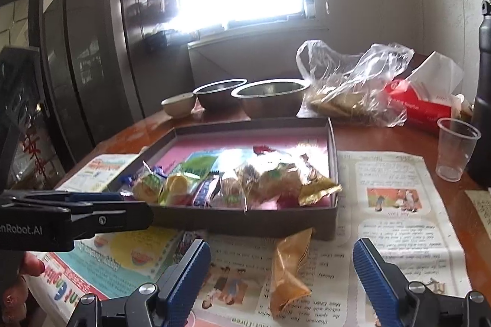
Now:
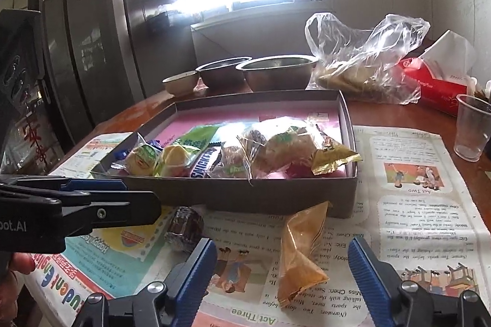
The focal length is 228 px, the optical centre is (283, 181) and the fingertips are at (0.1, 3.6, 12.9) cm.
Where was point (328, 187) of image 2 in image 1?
[312, 215]
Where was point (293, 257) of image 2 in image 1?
[281, 274]
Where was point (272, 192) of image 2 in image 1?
[264, 220]
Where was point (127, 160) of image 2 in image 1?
[135, 188]
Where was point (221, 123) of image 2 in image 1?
[218, 150]
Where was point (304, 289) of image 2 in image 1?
[291, 301]
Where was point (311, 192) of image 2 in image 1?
[298, 219]
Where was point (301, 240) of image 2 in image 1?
[288, 261]
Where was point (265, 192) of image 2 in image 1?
[259, 219]
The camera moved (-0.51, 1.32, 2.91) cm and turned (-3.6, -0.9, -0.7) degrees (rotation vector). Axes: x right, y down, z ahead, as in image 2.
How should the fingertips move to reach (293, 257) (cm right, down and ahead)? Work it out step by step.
Match in image 1: (281, 274)
Lens distortion: small
Without the rotation = (281, 274) rotated by (3.6, 0.9, 0.7) degrees = (284, 258)
Shift in x = 284 - 293 = -9 px, too small to triangulate
Depth ≈ 12.9 cm
Right of the camera ≈ 0.5 cm
Down from the camera ≈ 4.5 cm
From the fingertips = (right, down, depth) - fingertips = (0.5, 4.5, 12.9) - (0.1, 3.6, 12.9) = (0.4, 0.9, 0.0) cm
Would the fingertips close on that exact spot? yes
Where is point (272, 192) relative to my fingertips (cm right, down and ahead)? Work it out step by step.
Match in image 1: (264, 220)
Lens distortion: small
Without the rotation = (264, 220) rotated by (3.6, 0.9, 0.7) degrees = (267, 205)
Shift in y = 205 - 192 = 13 px
Pixels from centre = 205 - 181 = 24 px
Depth = (focal length * move down - pixels from centre * move ahead) / shift = (228 * 1.32 - 24 * 2.91) / 13 = (300.96 - 69.84) / 13 = 231.12 / 13 = 17.8 cm
Right of the camera = (x - centre x) * depth / focal length = (272 - 283) * 17.8 / 228 = -0.9 cm
Down from the camera = (y - centre y) * depth / focal length = (192 - 181) * 17.8 / 228 = 0.9 cm
From the fingertips = (right, down, depth) - fingertips = (-0.9, 0.9, 17.8) - (0.1, 3.6, 12.9) = (-1.0, -2.7, 4.9) cm
Would the fingertips close on that exact spot? no
